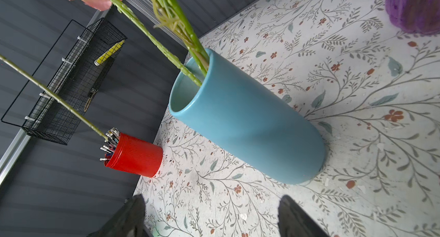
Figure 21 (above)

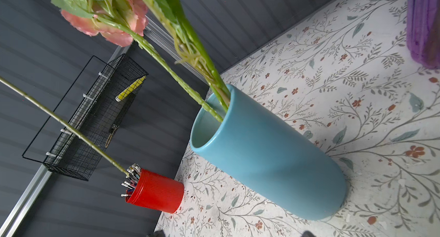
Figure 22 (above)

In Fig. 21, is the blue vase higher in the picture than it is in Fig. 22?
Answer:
yes
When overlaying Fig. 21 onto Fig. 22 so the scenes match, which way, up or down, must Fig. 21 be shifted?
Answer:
down
